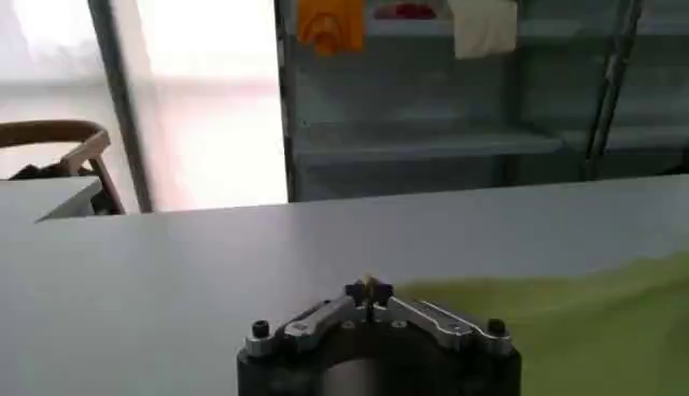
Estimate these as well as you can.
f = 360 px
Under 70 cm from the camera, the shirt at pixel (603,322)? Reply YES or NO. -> YES
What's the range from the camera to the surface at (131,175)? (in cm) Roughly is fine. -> 158 cm
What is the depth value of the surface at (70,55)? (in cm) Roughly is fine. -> 140 cm
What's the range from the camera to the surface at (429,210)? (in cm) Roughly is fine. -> 52 cm
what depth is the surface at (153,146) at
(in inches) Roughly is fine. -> 61 in
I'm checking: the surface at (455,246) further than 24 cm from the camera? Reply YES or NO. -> YES
